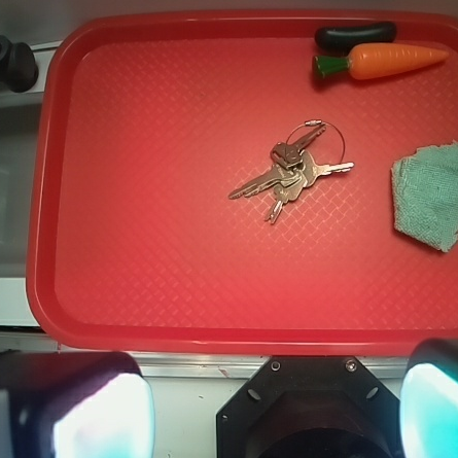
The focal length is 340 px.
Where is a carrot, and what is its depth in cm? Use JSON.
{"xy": [374, 60], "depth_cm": 28.5}
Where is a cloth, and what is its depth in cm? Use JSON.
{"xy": [435, 180], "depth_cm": 29.1}
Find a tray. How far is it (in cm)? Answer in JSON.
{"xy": [168, 106], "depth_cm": 30.7}
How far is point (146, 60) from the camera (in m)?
0.311
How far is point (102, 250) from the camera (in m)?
0.297
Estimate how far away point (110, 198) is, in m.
0.300
